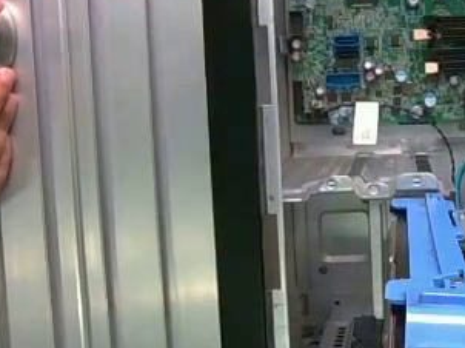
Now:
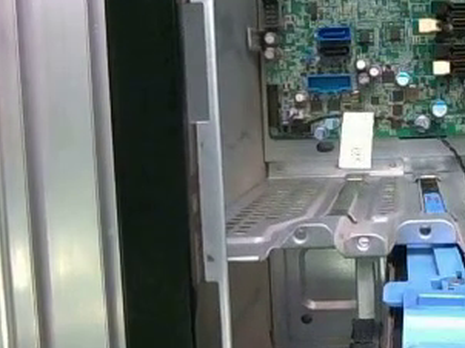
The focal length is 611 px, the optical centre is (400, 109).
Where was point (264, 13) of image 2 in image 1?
[290, 24]
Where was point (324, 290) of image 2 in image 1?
[337, 246]
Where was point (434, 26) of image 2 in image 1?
[426, 35]
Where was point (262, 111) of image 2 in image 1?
[288, 102]
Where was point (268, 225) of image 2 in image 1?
[304, 182]
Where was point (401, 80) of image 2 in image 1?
[399, 78]
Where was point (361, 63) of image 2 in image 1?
[368, 64]
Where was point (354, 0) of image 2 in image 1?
[363, 14]
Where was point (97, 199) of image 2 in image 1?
[154, 173]
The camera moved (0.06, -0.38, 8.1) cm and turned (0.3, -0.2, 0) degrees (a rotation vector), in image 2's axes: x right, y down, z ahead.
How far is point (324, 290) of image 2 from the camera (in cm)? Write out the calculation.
Same point in image 1: (337, 246)
Lens distortion: small
Corrected for the turn = (337, 246) rotated by (-0.3, 0.2, 0) degrees = (339, 249)
Shift in y = 249 - 290 = -41 px
Pixels from centre = 249 - 109 = 140 px
Depth = (focal length × move down - pixels from centre × move ahead) / shift = (611 × (-0.38) - 140 × 8.1) / (-41) = (-232.18 - 1134) / (-41) = -1366.18 / (-41) = 33.3 cm
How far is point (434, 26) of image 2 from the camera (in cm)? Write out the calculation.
Same point in image 1: (426, 35)
Lens distortion: small
Corrected for the turn = (426, 35) rotated by (-0.3, 0.2, 0) degrees = (428, 38)
Shift in y = 38 - 26 = 12 px
Pixels from centre = 38 - 109 = -71 px
Depth = (focal length × move down - pixels from centre × move ahead) / shift = (611 × (-0.38) - (-71) × 8.1) / 12 = (-232.18 - (-575.1)) / 12 = 342.92 / 12 = 28.6 cm
